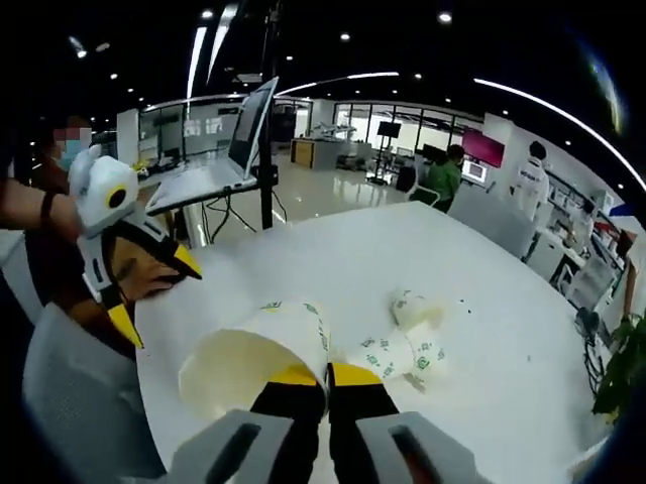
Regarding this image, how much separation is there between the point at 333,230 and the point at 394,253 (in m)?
0.186

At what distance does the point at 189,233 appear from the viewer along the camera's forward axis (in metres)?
1.565

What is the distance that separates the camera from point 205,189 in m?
0.398

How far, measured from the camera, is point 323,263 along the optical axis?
475 mm

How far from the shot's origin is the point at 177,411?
0.172 m

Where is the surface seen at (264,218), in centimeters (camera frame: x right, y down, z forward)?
(-18.8, -13.2, 65.0)

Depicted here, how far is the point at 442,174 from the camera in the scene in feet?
6.018

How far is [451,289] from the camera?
1.451 feet

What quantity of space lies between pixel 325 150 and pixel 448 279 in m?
4.591

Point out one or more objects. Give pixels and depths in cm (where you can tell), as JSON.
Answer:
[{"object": "stand", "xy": [266, 151], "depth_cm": 53.5}, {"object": "held cup", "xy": [252, 348]}]

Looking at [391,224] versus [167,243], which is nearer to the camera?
[167,243]

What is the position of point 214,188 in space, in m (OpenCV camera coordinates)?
(-0.236, -0.155, 0.397)

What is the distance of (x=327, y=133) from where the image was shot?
4416mm

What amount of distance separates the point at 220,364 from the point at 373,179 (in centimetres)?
463.1

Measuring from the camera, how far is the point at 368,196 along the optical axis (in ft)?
11.294

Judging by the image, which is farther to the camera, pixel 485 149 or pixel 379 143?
pixel 379 143

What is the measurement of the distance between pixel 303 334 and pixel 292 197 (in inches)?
122.07

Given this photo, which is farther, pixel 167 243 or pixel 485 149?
pixel 485 149
